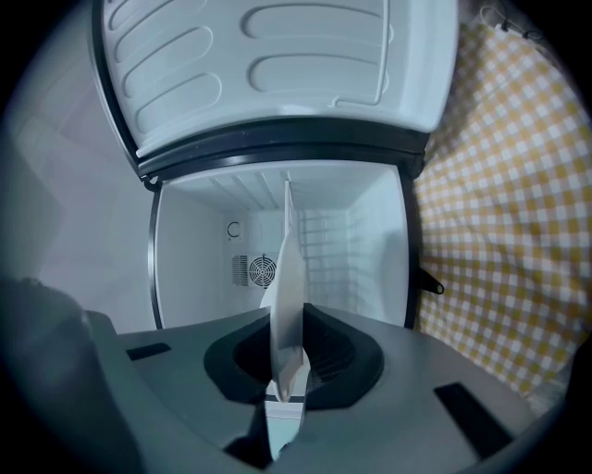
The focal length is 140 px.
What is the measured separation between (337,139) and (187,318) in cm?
42.3

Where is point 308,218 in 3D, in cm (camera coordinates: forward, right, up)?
(39.0, 3.4, 5.0)

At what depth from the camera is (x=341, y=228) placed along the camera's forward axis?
38.2 centimetres

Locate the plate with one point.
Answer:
(288, 296)

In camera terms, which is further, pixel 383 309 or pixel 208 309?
pixel 208 309

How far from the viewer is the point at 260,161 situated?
186 millimetres

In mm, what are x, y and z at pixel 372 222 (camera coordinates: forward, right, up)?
(262, 153, 28)

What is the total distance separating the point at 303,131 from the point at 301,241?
0.284 m

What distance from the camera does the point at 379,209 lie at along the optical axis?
23.2 cm

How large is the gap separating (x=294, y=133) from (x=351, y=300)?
0.396m

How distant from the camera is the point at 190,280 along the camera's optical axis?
0.865 ft

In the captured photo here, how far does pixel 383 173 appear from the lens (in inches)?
7.62

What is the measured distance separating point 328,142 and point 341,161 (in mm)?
47

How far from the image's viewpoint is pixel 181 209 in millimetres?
244

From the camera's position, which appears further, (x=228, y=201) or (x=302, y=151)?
(x=228, y=201)

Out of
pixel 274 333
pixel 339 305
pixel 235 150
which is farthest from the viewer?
pixel 339 305

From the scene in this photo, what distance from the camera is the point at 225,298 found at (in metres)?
0.381

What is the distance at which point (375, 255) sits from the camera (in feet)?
0.837
